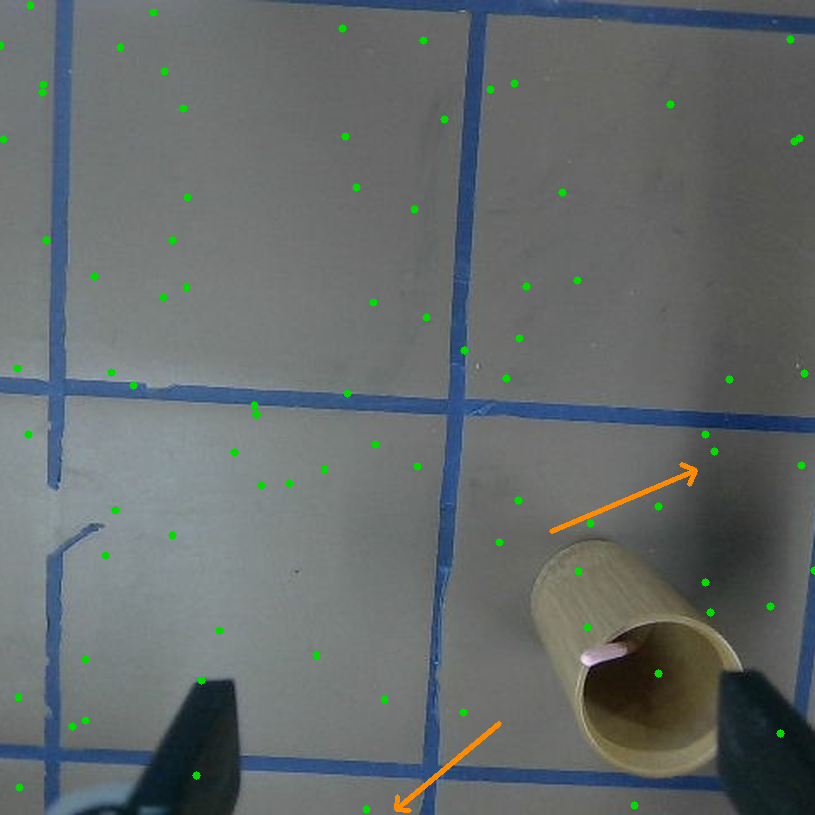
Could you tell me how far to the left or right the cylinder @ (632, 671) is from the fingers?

Right by 0.119 m

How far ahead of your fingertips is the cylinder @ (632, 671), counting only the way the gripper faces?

0.303 m

